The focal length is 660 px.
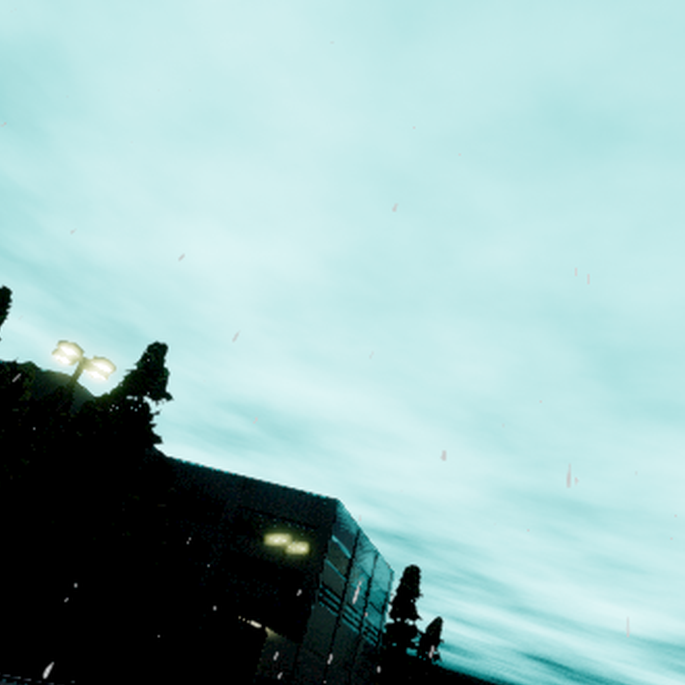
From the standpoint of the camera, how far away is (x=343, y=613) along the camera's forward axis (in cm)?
5907

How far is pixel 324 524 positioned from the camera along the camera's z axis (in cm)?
5357

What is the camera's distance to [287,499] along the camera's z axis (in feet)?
181

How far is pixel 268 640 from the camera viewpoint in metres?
44.8

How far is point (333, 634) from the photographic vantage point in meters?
57.7

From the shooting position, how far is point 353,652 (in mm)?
64339

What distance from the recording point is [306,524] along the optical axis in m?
54.1

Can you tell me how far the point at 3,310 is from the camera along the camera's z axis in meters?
35.5

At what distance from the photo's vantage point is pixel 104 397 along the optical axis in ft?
106
